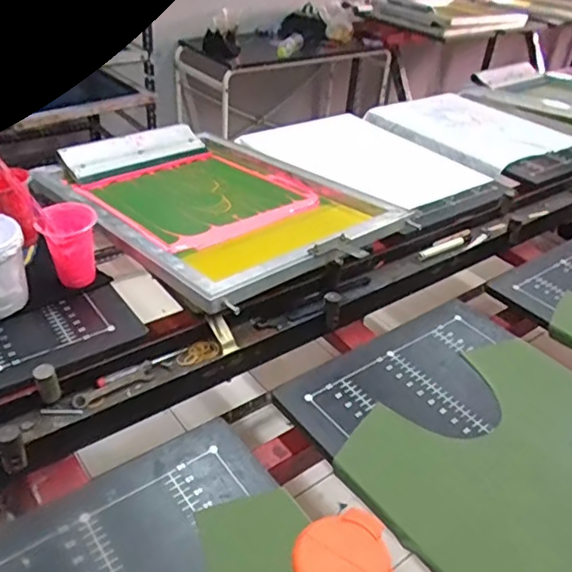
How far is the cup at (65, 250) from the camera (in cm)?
91.0
